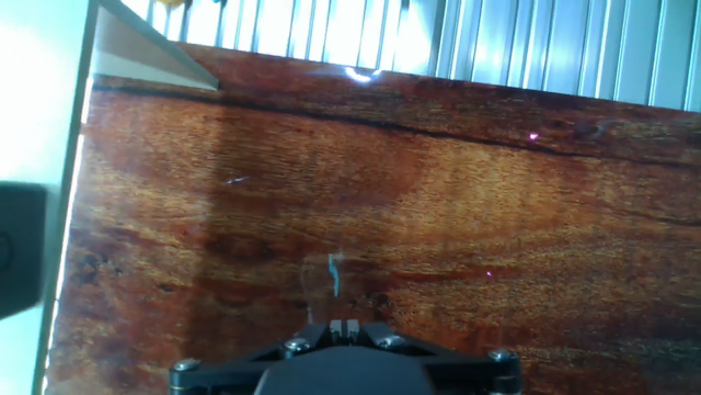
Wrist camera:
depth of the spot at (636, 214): 21 in.
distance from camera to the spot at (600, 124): 21 in.
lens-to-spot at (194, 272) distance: 21 in.
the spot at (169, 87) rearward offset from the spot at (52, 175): 10 in.
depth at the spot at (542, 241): 21 in.
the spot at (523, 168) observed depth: 21 in.
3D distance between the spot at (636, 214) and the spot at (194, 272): 19 in.
